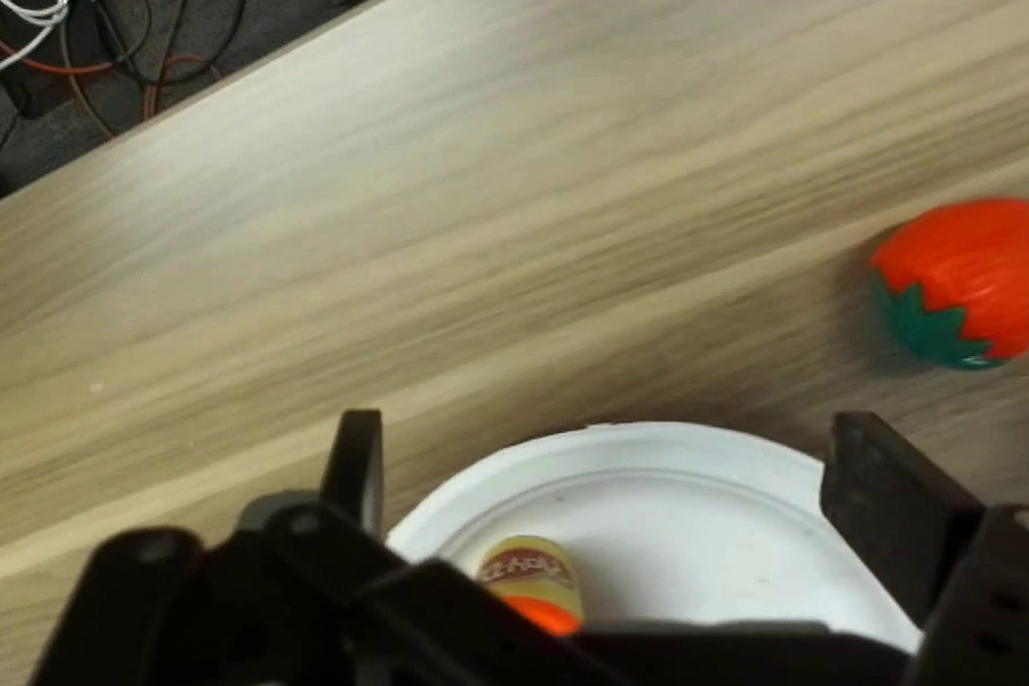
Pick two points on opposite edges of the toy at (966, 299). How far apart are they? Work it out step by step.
Actual span: about 4.5 cm
Endpoints: (958, 203), (973, 369)
Apparent span = sqrt((973 - 958)^2 + (369 - 203)^2) = 167 px
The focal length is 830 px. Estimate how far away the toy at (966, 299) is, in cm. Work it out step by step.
Distance = focal length * actual span / apparent span = 830 * 4.5 / 167 = 22.4 cm
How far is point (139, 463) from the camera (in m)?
0.315
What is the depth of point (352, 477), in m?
0.128
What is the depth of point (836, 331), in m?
0.263
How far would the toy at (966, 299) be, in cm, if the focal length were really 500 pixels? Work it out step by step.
Distance = focal length * actual span / apparent span = 500 * 4.5 / 167 = 13.5 cm
